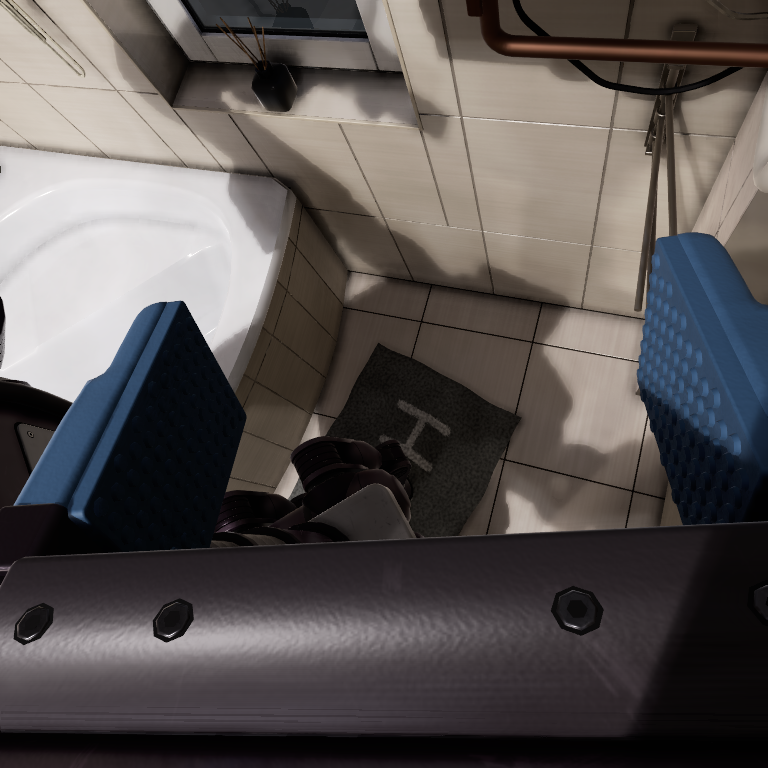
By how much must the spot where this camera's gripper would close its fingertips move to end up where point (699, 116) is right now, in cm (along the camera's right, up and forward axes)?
(47.3, 39.8, 79.0)

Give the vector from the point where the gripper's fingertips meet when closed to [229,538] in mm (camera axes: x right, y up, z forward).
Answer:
(-217, -219, 688)

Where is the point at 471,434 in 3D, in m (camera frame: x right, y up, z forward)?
(0.249, -0.144, 1.720)

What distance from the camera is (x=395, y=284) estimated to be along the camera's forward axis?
190.5 centimetres

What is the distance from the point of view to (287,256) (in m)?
1.516

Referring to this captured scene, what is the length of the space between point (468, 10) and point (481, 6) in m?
0.014

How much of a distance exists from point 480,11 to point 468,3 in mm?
14

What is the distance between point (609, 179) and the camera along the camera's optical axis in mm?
1129

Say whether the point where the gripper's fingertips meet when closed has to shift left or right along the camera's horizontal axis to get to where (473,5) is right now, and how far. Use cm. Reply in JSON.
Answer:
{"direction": "right", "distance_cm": 8.0}

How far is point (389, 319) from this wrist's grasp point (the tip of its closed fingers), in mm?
1759

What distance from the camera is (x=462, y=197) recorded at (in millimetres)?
1334

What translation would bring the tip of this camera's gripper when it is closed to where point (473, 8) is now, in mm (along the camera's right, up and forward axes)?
(80, 359, 462)

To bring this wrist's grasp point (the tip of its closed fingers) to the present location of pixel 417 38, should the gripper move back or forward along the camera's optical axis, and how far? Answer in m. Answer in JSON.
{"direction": "forward", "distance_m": 0.794}

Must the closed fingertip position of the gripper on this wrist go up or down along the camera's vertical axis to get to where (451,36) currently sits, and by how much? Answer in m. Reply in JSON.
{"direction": "up", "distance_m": 0.510}

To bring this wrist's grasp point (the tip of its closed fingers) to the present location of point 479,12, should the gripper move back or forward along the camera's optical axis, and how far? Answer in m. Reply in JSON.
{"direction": "forward", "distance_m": 0.465}

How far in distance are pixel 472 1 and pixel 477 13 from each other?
1.4 centimetres

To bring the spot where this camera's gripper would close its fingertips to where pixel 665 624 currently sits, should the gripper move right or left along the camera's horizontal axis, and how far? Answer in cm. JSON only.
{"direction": "right", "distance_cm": 1.9}

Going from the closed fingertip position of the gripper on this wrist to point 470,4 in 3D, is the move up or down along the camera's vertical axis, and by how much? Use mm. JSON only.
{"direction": "up", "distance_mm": 360}

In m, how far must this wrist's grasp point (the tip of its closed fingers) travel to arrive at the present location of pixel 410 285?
1.788

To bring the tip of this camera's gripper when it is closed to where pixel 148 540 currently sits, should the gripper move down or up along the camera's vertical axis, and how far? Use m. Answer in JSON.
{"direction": "down", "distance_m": 0.037}
